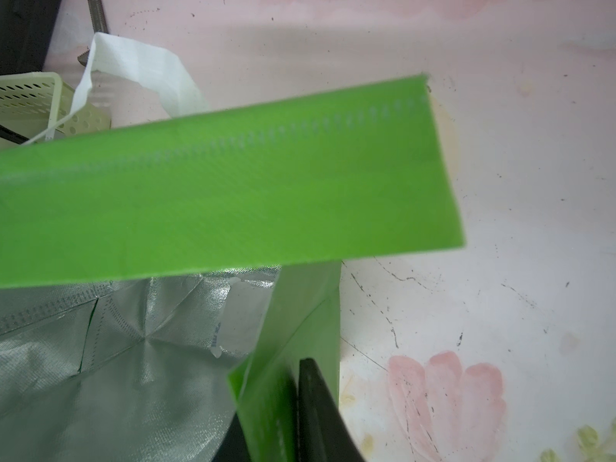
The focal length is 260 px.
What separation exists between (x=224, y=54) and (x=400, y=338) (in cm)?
39.3

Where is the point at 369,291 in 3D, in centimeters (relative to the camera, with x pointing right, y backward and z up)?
(6.4, -28.7, -6.0)

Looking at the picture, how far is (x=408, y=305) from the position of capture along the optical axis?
0.923 feet

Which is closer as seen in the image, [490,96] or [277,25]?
[490,96]

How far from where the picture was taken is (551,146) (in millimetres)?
282

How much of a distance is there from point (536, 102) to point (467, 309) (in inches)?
8.24

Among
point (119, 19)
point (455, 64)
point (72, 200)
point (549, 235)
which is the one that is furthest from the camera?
point (119, 19)

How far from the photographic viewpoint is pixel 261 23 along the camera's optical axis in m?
0.34

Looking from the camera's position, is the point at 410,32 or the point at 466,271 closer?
the point at 466,271

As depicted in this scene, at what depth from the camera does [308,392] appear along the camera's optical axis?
2.90 inches

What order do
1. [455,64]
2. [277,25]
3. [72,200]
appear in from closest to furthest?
[72,200] < [455,64] < [277,25]

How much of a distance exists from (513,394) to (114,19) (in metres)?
0.68

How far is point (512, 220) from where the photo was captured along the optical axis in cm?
27.9

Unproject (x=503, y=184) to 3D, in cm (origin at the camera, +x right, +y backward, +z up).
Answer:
(19.6, -28.3, 4.4)

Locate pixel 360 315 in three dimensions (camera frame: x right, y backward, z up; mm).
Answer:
(55, -285, -84)

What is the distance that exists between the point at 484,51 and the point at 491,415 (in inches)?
13.59

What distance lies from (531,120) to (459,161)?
7.7cm

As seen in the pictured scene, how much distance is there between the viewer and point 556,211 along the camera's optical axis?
10.83 inches

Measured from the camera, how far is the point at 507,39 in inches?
11.69

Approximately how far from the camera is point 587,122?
280mm

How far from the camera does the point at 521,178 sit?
0.28 meters

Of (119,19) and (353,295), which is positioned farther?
(119,19)

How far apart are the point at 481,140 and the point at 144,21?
1.573 feet
